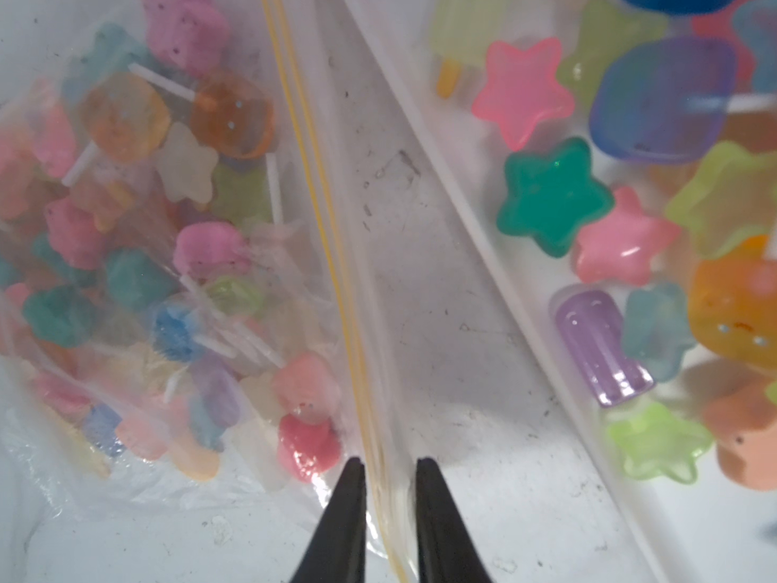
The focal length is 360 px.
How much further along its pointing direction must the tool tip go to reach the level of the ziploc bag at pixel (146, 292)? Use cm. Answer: 4.5 centimeters
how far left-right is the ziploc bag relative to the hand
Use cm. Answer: 8.5 centimeters to the left
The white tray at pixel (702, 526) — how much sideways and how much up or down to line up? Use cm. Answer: 8.2 centimeters to the right, then 1.1 centimeters down
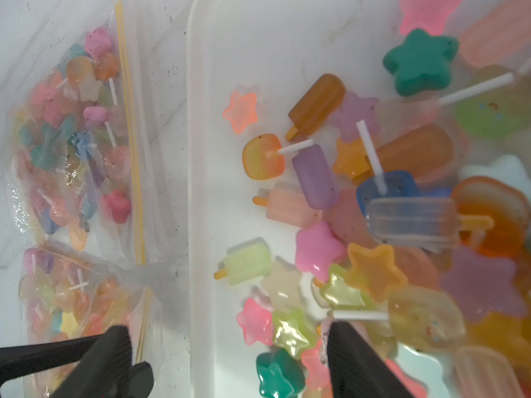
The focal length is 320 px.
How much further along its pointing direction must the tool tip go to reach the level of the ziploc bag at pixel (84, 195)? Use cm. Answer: 15.6 centimeters
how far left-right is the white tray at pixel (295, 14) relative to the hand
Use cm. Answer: 3.4 centimeters to the right
